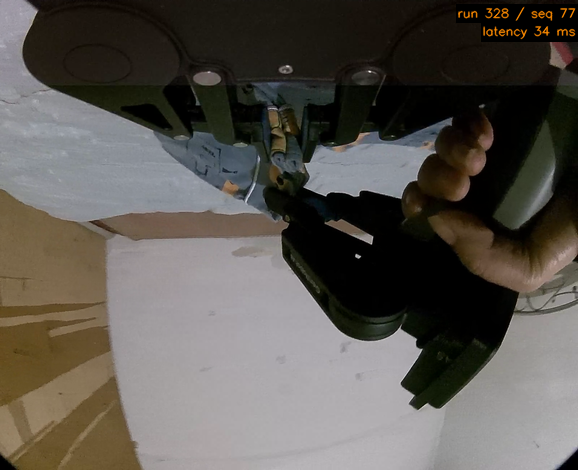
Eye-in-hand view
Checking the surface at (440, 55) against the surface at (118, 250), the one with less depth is the surface at (440, 55).
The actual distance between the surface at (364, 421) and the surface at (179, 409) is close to 121.0 centimeters.
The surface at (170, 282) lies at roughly 134.6 centimeters from the camera.
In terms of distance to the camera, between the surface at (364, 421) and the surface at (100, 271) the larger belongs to the surface at (364, 421).
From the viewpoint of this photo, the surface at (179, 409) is 118.6 centimeters away.
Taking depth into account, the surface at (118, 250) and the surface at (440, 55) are 159.4 centimeters apart.
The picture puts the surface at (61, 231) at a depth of 78.4 centimeters.
